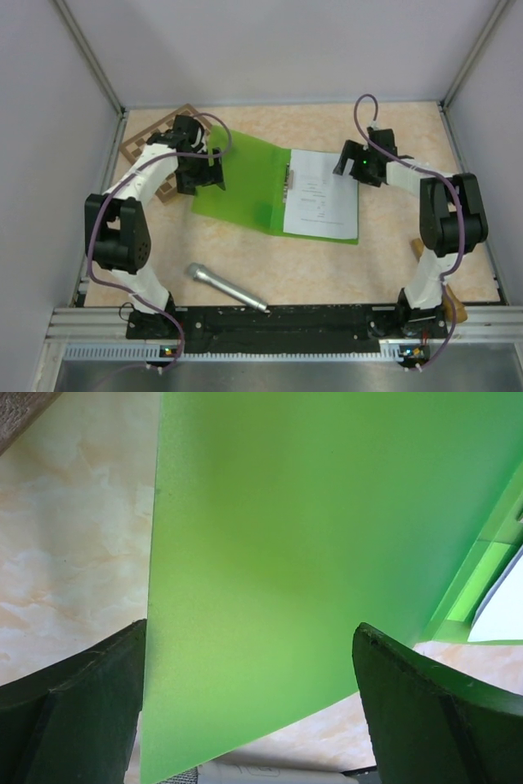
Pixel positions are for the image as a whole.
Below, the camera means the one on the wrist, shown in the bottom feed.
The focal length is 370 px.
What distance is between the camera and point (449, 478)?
0.22 metres

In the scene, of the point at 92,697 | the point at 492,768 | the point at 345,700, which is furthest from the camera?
the point at 345,700

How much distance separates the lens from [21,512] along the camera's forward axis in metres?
0.18

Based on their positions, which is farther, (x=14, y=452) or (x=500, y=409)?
(x=500, y=409)

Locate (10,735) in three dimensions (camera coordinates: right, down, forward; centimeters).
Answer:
(-4.4, 2.6, 6.2)

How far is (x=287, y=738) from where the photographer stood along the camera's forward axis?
35.1 cm

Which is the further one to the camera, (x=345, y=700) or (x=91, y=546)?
(x=345, y=700)

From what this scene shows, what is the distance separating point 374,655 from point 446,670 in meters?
0.03

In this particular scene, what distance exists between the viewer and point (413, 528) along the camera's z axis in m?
0.23

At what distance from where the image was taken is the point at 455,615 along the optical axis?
299 mm

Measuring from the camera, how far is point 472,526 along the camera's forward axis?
9.91 inches

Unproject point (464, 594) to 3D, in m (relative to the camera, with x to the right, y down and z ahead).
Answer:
(0.156, 0.005, 0.288)

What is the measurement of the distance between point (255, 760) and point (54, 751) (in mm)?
313

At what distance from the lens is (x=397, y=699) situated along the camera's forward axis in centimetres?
10.4

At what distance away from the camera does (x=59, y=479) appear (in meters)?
0.17

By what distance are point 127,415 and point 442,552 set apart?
0.702 feet

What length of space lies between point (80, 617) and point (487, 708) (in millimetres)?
214
